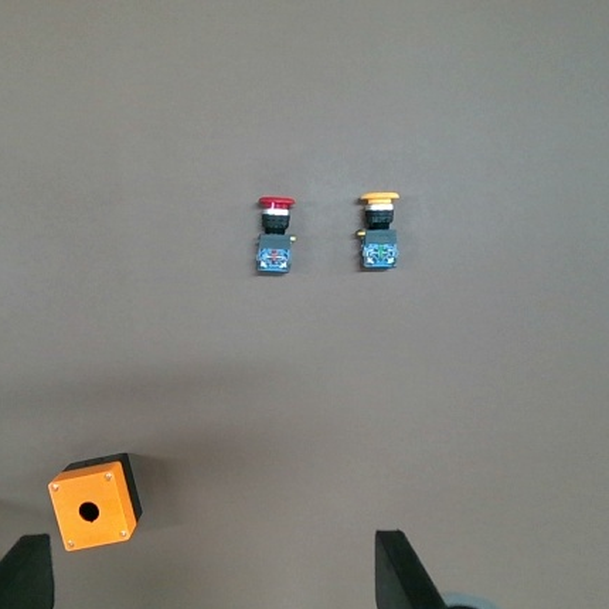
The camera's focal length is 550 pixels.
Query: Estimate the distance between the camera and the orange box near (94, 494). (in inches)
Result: 22.5 inches from the camera.
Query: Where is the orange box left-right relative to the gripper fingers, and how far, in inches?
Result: 5.8 inches to the left, approximately.
